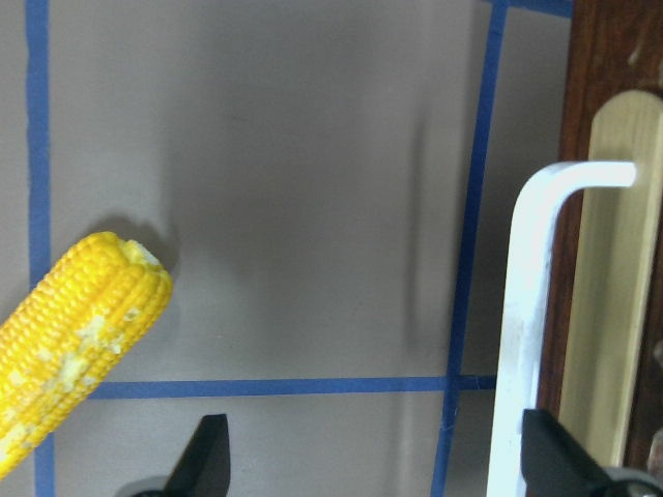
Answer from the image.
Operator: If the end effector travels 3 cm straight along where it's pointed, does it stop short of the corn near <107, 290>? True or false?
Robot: true
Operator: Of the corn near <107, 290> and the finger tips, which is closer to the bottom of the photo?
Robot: the finger tips
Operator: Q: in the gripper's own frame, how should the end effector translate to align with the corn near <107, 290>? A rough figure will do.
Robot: left by 12 cm and up by 3 cm
